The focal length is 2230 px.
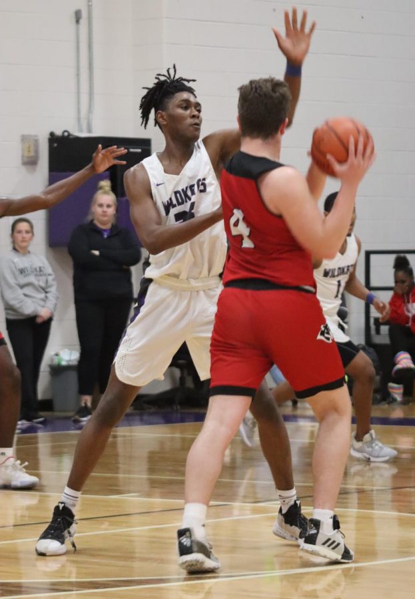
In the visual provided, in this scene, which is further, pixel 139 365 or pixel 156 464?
pixel 156 464

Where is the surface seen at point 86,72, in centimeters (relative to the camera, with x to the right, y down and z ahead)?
(-126, -236, 2322)

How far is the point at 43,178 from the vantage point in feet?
74.9

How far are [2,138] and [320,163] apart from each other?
48.0 feet

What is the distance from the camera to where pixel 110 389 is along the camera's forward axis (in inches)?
372

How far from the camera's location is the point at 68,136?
74.2ft

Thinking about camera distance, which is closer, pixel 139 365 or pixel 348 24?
pixel 139 365

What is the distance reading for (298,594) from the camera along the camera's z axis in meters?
7.40

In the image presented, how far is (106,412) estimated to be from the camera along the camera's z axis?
30.8ft

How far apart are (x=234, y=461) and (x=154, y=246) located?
585 cm

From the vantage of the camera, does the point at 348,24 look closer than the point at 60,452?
No

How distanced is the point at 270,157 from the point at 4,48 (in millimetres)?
14774

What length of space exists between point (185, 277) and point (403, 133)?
54.6 feet

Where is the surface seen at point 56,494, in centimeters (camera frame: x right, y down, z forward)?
(-83, 107, 1233)

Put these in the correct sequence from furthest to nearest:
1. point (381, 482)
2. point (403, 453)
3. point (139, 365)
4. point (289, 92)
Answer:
point (403, 453)
point (381, 482)
point (139, 365)
point (289, 92)

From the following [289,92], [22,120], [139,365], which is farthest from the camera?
[22,120]

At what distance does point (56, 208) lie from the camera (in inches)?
880

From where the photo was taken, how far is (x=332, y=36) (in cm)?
2502

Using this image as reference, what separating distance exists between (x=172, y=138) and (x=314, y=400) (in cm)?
214

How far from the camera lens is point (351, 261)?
47.6 ft

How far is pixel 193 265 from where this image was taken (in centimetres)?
972

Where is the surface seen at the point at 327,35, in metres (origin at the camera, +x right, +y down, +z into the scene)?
(1.34, -2.95, 24.95)

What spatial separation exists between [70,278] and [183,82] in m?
12.4
